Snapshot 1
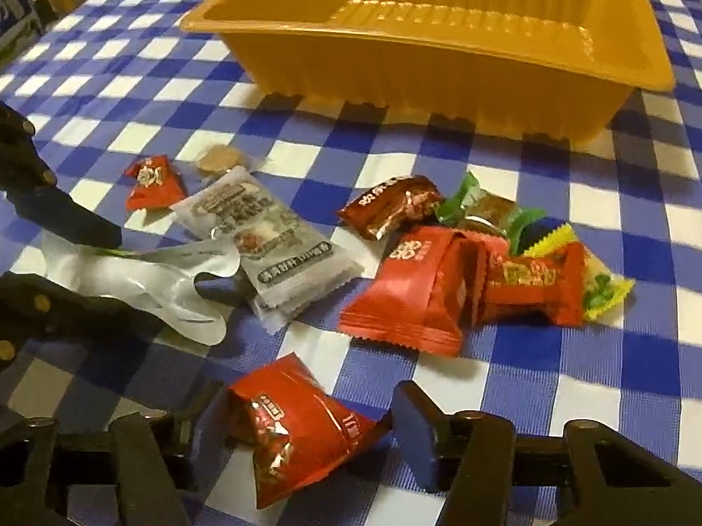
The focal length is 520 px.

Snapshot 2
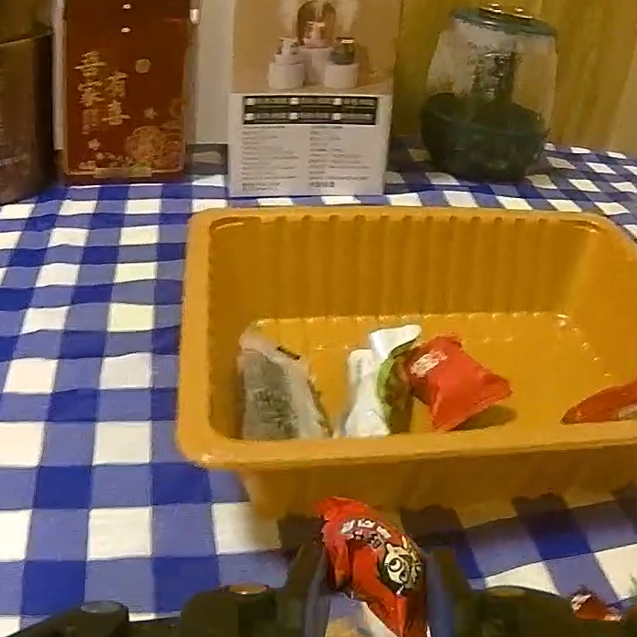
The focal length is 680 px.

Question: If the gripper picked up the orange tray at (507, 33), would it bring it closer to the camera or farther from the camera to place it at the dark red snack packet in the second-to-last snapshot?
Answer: closer

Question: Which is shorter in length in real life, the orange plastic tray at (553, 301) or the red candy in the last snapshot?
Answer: red candy

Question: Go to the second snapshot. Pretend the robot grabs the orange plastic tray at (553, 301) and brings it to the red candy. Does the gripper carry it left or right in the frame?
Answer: left

